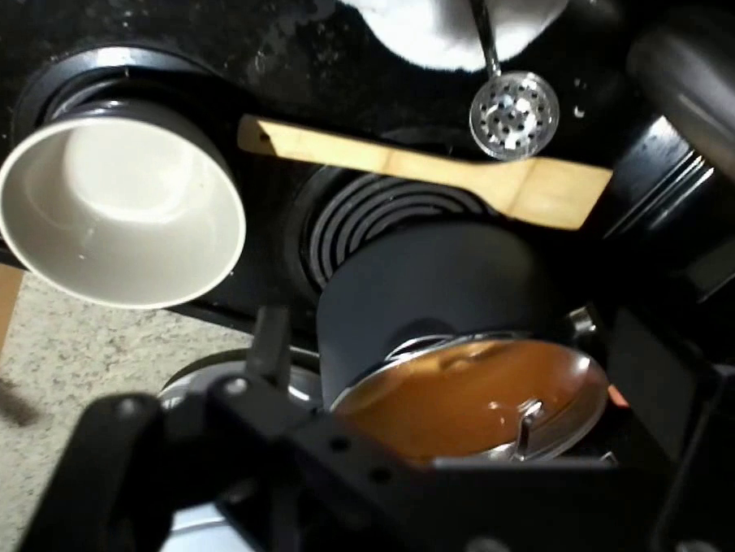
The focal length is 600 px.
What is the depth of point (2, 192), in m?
0.37
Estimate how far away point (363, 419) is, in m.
0.54
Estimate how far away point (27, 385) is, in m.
0.69
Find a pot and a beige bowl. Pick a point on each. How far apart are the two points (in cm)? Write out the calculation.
Pot: pixel (438, 284), depth ≈ 43.5 cm
Beige bowl: pixel (121, 211), depth ≈ 46.9 cm
Difference in the image plane ≈ 25.0 cm
Depth difference = 46.9 - 43.5 = 3.4 cm
Straight-line distance = sqrt(difference in the image plane^2 + depth difference^2) = sqrt(25.0^2 + 3.4^2) = 25.2 cm
